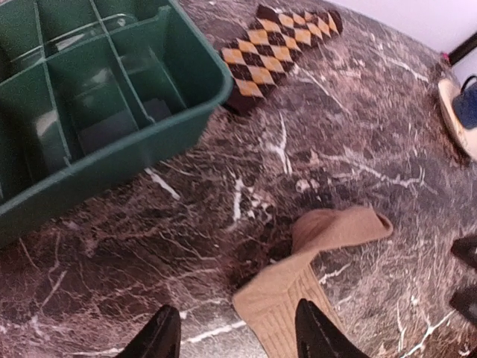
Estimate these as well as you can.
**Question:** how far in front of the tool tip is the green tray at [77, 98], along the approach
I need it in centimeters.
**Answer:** 17.4 cm

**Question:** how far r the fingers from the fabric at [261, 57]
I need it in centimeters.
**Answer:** 28.2 cm

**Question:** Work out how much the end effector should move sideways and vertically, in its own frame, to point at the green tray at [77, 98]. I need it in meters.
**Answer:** Left: 0.161 m, up: 0.071 m

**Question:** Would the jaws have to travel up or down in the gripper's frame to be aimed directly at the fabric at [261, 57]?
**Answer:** Up

